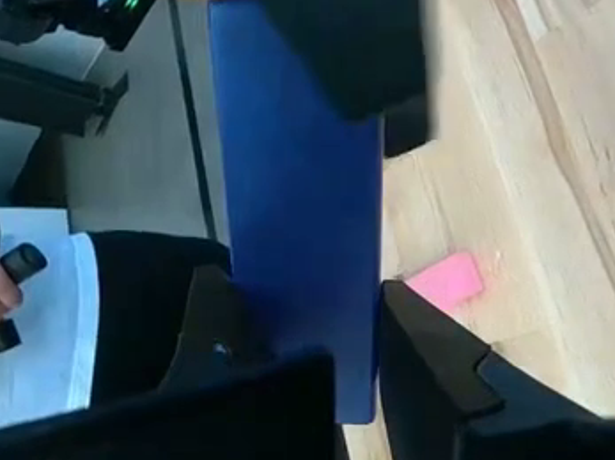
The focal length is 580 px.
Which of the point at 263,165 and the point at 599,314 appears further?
the point at 599,314

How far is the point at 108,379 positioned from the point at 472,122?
1.951 feet

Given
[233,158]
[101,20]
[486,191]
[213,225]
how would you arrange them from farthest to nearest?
[213,225], [101,20], [486,191], [233,158]

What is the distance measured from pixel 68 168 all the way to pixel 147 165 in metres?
1.32

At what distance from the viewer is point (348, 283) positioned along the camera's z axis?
0.10m

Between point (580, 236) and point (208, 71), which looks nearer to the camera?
point (580, 236)

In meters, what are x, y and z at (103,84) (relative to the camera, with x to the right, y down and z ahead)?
(-1.198, -0.863, 3.380)

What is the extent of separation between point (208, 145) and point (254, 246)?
237.0 cm

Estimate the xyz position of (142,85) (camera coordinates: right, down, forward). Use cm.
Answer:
(-84.3, -74.2, 294.0)

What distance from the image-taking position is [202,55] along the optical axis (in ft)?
8.03

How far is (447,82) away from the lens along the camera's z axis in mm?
349

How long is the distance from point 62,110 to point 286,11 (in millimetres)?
3696

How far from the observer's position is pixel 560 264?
0.959ft

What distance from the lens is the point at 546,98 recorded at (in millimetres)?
297

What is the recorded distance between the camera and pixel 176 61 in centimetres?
264.6

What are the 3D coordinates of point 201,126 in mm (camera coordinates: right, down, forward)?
(-450, -442, 2445)

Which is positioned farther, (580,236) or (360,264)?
(580,236)

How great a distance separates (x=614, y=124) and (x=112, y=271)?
679 millimetres

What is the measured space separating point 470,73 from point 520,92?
0.04 meters

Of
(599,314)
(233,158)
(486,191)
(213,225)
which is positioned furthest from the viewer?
(213,225)

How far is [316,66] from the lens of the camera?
6.2 cm

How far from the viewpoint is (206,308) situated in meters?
0.09

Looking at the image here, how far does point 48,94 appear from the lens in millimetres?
3243
